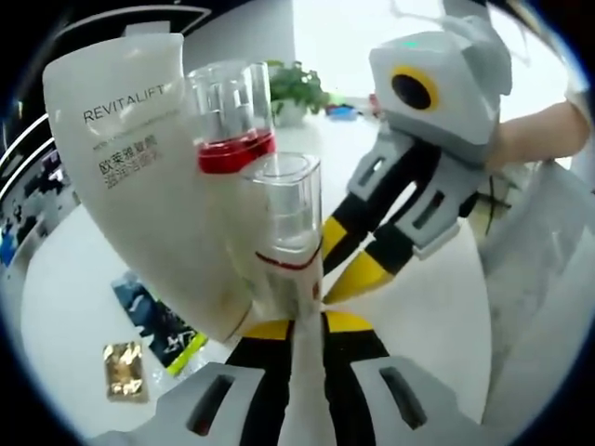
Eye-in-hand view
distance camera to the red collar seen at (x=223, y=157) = 76 millimetres
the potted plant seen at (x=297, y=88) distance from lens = 702 millimetres
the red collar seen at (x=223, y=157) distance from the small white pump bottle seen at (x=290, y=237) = 44 millimetres
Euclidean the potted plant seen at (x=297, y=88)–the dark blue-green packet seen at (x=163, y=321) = 877 millimetres
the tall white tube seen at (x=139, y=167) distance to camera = 46 millimetres
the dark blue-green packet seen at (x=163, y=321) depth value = 131 millimetres
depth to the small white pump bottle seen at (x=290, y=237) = 77 millimetres
